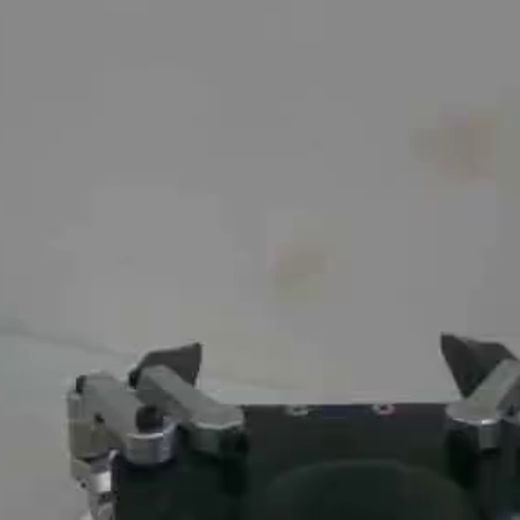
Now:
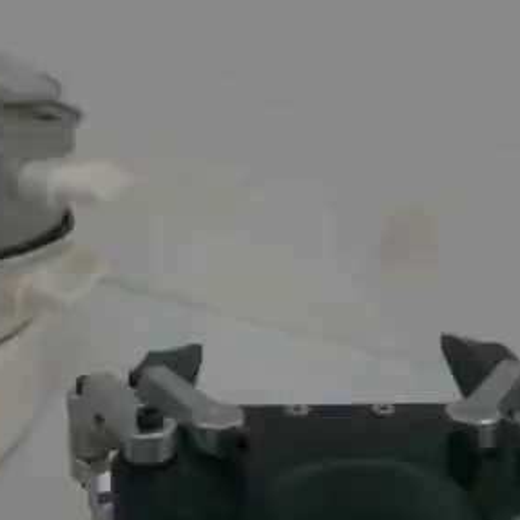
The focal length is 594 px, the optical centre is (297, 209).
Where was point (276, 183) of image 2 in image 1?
[172, 227]
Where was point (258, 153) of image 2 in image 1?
[153, 198]
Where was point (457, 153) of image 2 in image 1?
[342, 193]
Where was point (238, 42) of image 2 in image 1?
[129, 92]
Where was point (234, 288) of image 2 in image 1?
[136, 331]
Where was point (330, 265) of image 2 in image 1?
[228, 304]
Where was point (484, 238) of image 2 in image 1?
[372, 273]
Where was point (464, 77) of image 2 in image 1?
[345, 121]
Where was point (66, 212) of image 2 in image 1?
out of view
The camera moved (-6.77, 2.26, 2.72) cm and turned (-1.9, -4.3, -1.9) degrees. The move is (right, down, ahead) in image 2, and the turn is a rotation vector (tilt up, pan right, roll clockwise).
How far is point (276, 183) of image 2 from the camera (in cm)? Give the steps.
In image 1: (172, 227)
Lens distortion: small
Corrected for the turn = (172, 227) rotated by (1.9, 4.3, 1.9) degrees = (218, 204)
Disparity in x = 218 - 276 = -58 px
Pixels from centre = 218 - 297 = -79 px
Depth = (focal length × move right - pixels from centre × move ahead) / disparity = (594 × (-6.77) - (-79) × 2.72) / (-58) = (-4021.38 - (-214.88)) / (-58) = -3806.5 / (-58) = 65.6 cm
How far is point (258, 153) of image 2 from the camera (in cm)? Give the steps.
In image 1: (153, 198)
Lens distortion: small
Corrected for the turn = (153, 198) rotated by (1.9, 4.3, 1.9) degrees = (200, 175)
Disparity in x = 200 - 258 = -58 px
Pixels from centre = 200 - 297 = -97 px
Depth = (focal length × move right - pixels from centre × move ahead) / disparity = (594 × (-6.77) - (-97) × 2.72) / (-58) = (-4021.38 - (-263.84)) / (-58) = -3757.54 / (-58) = 64.8 cm
